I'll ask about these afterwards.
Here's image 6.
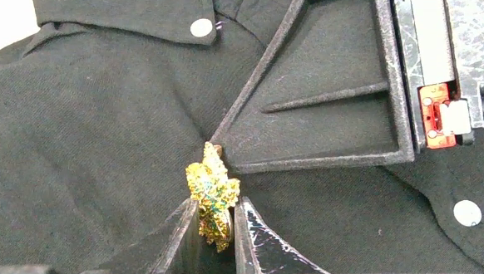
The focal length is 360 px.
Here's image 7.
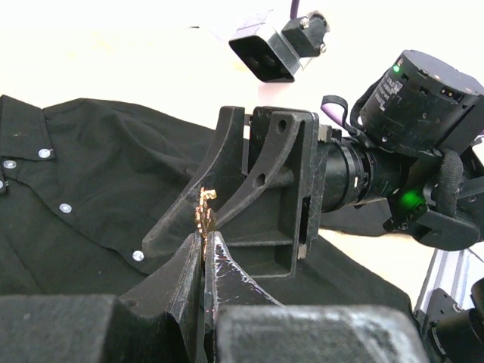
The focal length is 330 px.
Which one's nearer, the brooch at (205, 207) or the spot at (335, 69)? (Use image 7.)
The brooch at (205, 207)
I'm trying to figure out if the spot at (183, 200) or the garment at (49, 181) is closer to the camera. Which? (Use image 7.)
The spot at (183, 200)
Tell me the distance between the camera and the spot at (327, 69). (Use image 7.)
~69.4 centimeters
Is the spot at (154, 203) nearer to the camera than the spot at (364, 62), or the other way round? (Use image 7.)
The spot at (154, 203)
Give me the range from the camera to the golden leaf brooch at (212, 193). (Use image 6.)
~14.1 centimeters
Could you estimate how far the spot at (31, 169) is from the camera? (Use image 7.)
~32.9 centimeters
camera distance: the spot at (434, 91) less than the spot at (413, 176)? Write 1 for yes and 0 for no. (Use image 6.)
1
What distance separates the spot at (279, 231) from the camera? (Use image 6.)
~15.3 centimeters
